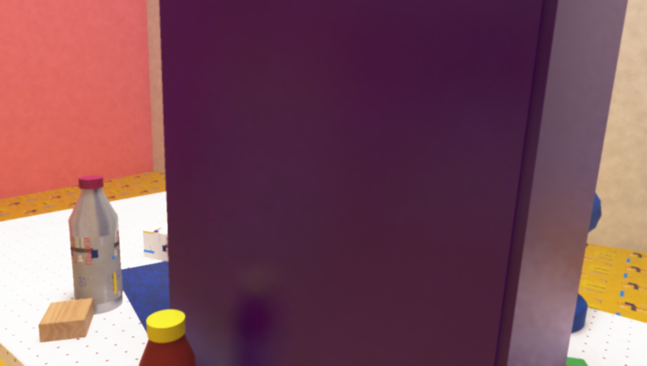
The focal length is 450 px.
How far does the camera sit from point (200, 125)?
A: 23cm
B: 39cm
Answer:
B
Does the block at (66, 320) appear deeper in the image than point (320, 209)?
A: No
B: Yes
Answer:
B
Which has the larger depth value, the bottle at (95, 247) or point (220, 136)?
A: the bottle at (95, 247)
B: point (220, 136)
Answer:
A
